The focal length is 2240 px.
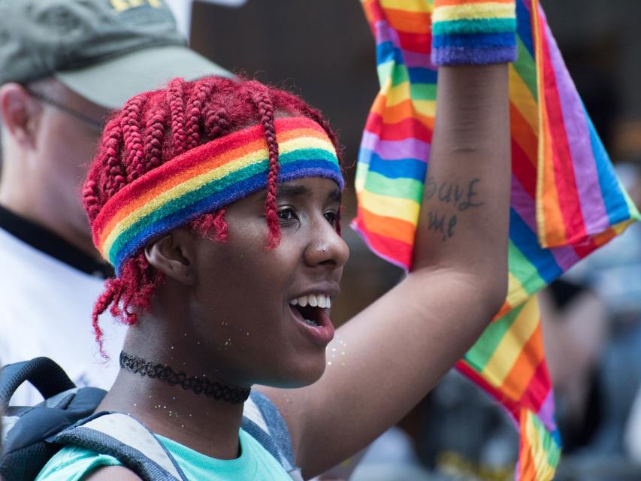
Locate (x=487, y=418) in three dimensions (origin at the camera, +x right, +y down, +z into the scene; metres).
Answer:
(0.81, 0.86, 10.82)

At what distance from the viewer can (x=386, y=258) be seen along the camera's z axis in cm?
496

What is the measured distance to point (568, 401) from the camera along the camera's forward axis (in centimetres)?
1085

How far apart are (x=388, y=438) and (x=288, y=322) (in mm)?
8254

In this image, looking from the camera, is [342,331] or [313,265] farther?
[342,331]

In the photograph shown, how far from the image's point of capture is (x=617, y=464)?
33.9 feet

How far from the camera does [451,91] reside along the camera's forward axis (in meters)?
4.62

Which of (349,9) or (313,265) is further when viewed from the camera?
(349,9)

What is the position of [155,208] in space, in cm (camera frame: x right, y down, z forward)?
(-27, -5, 361)

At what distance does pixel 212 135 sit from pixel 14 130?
7.74 feet

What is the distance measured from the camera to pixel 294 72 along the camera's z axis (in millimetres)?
15744

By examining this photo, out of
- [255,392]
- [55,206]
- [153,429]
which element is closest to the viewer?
[153,429]

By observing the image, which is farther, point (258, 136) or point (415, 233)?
point (415, 233)

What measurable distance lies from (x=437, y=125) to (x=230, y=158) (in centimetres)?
116

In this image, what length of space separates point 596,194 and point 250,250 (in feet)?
5.31

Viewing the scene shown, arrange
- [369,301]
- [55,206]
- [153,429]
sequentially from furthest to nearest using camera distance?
[369,301], [55,206], [153,429]

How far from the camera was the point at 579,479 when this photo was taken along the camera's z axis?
9.95 metres

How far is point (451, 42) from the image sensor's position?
4529 mm

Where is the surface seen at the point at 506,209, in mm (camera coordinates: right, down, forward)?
(389, -65, 4673)

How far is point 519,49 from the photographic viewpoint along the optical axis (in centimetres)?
497

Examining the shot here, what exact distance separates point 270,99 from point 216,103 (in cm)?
13

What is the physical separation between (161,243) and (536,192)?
62.0 inches

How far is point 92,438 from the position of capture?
11.0ft
